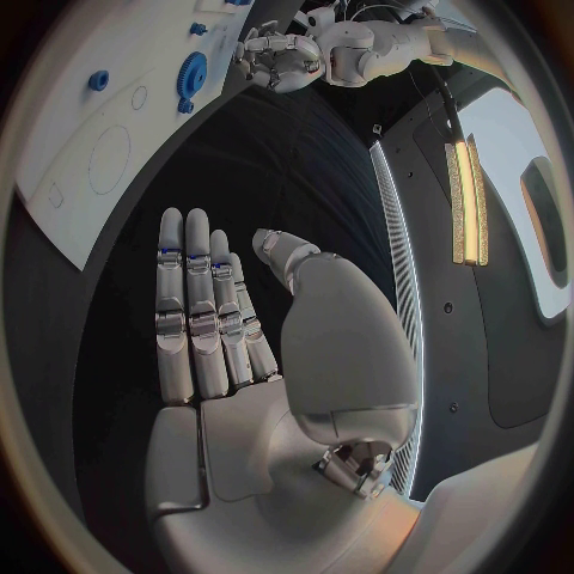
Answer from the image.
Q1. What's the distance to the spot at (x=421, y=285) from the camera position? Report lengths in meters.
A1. about 1.318 meters

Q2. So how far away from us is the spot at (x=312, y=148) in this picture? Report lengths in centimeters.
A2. about 114.8 centimeters

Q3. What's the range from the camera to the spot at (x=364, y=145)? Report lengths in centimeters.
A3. about 233.4 centimeters

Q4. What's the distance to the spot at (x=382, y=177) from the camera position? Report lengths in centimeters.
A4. about 209.5 centimeters

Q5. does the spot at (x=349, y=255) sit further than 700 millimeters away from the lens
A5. yes

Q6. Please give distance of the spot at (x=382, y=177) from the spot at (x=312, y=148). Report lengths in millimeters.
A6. about 1737 millimeters

